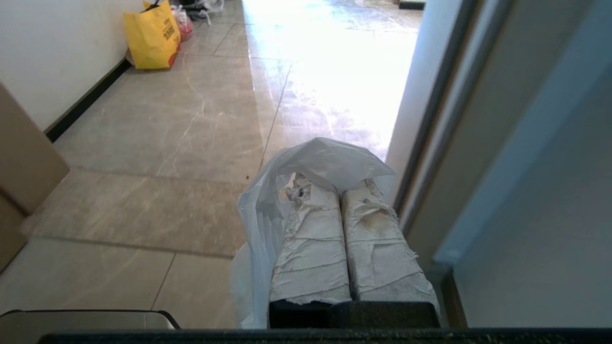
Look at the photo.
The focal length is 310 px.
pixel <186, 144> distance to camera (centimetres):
111.5
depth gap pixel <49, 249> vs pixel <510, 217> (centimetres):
29.5
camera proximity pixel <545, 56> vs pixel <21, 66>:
pixel <545, 56>
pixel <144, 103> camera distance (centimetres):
128.5
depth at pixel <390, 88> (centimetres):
137.3
